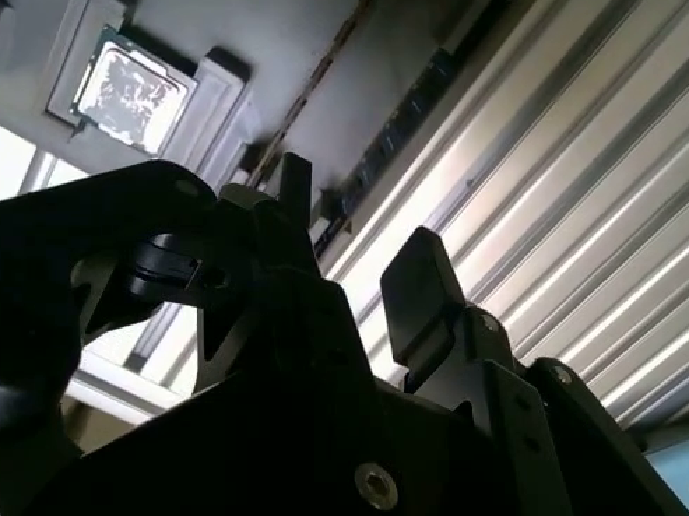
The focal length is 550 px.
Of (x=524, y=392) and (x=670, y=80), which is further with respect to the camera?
(x=670, y=80)

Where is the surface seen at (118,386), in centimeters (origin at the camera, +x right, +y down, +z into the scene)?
(-12.3, 7.0, 30.1)

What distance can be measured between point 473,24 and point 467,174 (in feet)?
0.233

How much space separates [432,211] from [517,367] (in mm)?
136

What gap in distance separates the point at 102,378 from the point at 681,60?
1.005 feet

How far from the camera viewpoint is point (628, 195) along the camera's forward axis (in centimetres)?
23.8

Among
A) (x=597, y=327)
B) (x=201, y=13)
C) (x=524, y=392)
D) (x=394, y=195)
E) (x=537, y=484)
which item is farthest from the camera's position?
(x=597, y=327)

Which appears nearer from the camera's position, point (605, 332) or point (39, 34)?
point (39, 34)

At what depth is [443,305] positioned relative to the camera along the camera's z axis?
12.4 centimetres

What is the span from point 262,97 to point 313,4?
3.9cm

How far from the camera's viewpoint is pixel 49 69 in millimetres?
197

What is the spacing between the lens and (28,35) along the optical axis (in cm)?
19.9

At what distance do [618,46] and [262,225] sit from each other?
0.172m

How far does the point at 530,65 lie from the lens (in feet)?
0.692

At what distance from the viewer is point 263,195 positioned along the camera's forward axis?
126 mm

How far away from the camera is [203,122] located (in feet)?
0.681

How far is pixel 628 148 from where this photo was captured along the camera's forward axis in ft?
0.746

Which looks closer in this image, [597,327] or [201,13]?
[201,13]

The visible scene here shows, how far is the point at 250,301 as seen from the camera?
0.097m

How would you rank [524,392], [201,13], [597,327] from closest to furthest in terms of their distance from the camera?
1. [524,392]
2. [201,13]
3. [597,327]

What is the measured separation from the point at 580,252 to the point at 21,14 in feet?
0.816

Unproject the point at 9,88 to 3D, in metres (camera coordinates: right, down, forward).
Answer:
(-0.131, -0.066, 0.209)

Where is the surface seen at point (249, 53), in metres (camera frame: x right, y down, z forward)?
(-0.035, -0.076, 0.202)
